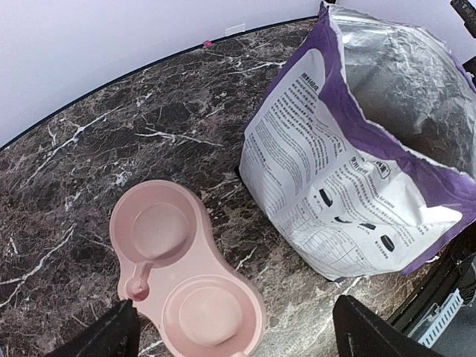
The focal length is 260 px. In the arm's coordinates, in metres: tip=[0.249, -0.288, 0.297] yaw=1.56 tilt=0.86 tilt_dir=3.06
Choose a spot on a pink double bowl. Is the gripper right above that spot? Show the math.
Pink double bowl: at (179, 276)
Where the gripper would land: (222, 299)
Error right in the image ≈ -0.057 m
Error up in the image ≈ 0.030 m
Image right, in the arm's axes = (cos(yaw), sin(yaw)) = (cos(1.56), sin(1.56)) = (0.011, 1.000)
Image up, in the arm's axes = (-sin(yaw), cos(yaw)) = (-1.000, 0.011)
Move = error right × image right + error up × image up = -0.057 × (0.011, 1.000) + 0.030 × (-1.000, 0.011) = (-0.031, -0.057) m
Target = tip + move = (0.249, -0.288) + (-0.031, -0.057) = (0.218, -0.345) m
Distance to move = √((-0.031)² + (-0.057)²) = 0.065 m
Lined up (within 0.02 m)? 0.065 ≥ 0.02, so no
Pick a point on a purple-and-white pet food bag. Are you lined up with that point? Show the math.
Purple-and-white pet food bag: at (349, 171)
Where the gripper would land: (222, 299)
Error right in the image ≈ 0.095 m
Error up in the image ≈ 0.094 m
Image right, in the arm's axes = (cos(yaw), sin(yaw)) = (cos(1.56), sin(1.56)) = (0.011, 1.000)
Image up, in the arm's axes = (-sin(yaw), cos(yaw)) = (-1.000, 0.011)
Move = error right × image right + error up × image up = 0.095 × (0.011, 1.000) + 0.094 × (-1.000, 0.011) = (-0.093, 0.096) m
Target = tip + move = (0.249, -0.288) + (-0.093, 0.096) = (0.156, -0.192) m
Distance to move = √((-0.093)² + 0.096²) = 0.134 m
Lined up (within 0.02 m)? 0.134 ≥ 0.02, so no
